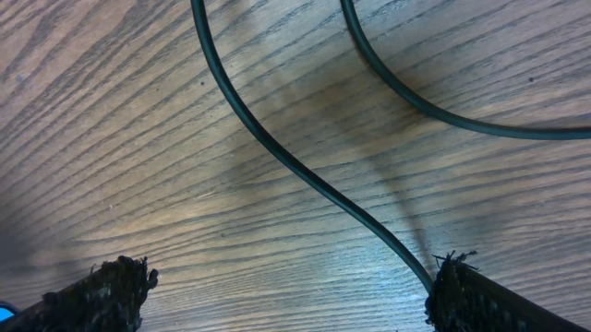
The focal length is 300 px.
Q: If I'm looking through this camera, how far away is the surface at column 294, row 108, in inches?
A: 5.7
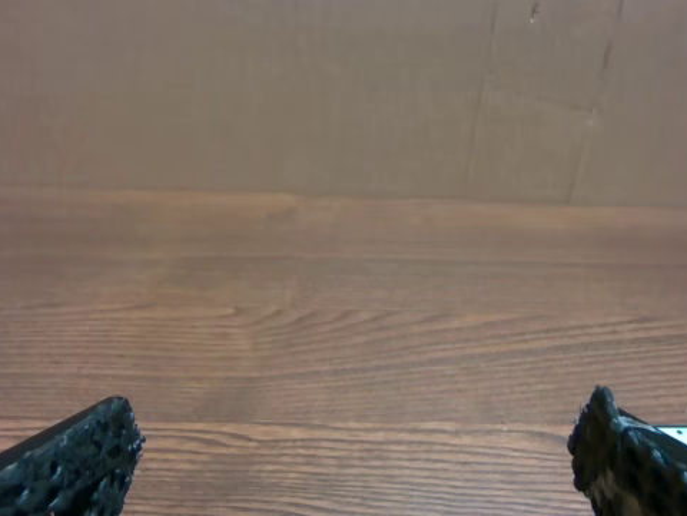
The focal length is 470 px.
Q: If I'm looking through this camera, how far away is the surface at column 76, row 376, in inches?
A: 13.1
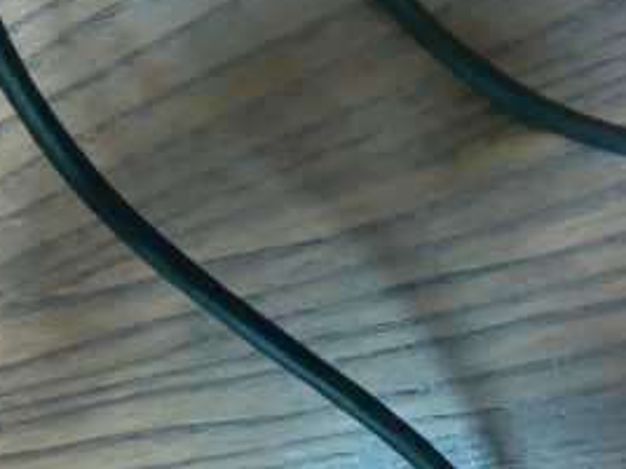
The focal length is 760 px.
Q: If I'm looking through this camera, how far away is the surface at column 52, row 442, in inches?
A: 6.6
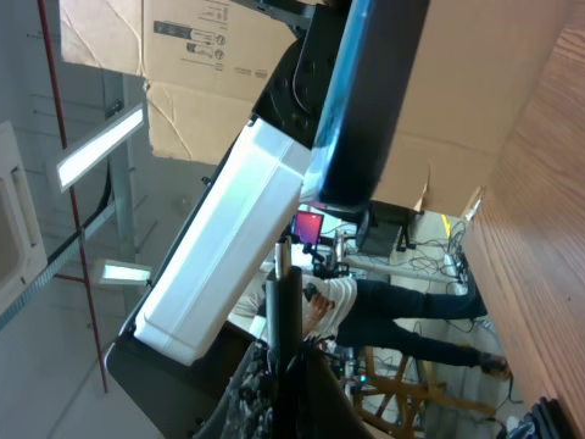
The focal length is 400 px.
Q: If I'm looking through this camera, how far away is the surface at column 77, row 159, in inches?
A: 105.5
